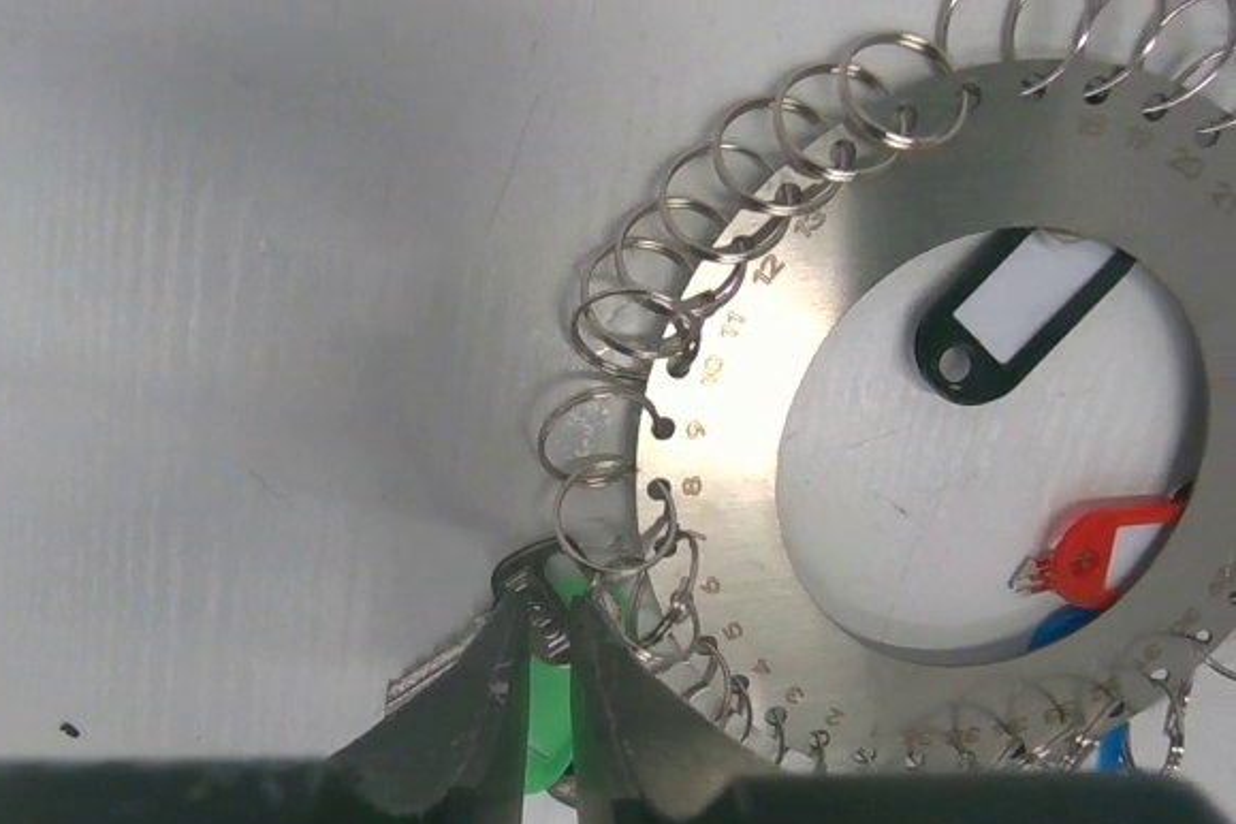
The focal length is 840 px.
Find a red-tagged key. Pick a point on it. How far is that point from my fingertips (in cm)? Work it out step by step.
Where the fingertips would meet: at (547, 617), depth ≈ 14.9 cm
Red-tagged key: at (1087, 571), depth ≈ 17.6 cm
Ahead = object depth - fingertip depth = 17.6 - 14.9 = 2.7 cm
Right of the fingertips ≈ 11.5 cm
Down from the fingertips ≈ -0.7 cm
Total distance = sqrt(ahead^2 + right^2 + down^2) = sqrt(2.7^2 + 11.5^2 + (-0.7)^2) = 11.8 cm
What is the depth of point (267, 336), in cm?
14.5
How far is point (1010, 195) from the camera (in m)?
0.152
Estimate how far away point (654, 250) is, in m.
0.148
